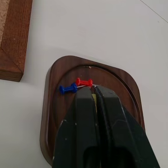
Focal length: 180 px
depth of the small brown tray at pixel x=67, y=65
About 14.8 cm
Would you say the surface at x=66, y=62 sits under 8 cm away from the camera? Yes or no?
No
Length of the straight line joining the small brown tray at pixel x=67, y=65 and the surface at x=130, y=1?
About 17.5 cm
